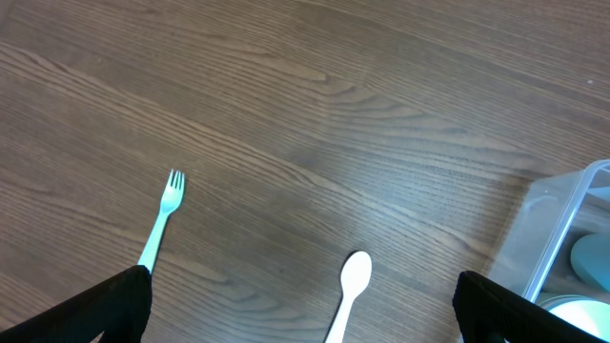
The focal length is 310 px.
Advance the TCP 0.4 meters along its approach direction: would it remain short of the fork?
nope

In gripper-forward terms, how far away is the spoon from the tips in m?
0.204 meters

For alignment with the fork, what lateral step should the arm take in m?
left: 0.166 meters

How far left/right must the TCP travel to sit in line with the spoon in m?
right: 0.060 meters

